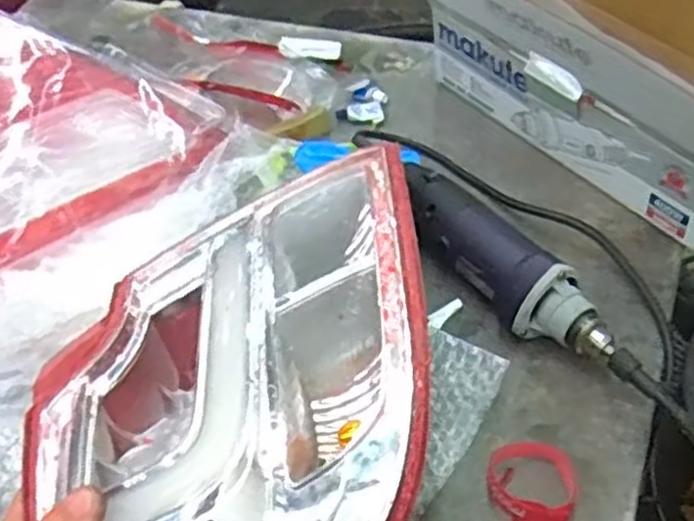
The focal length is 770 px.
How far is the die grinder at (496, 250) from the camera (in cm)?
57.7
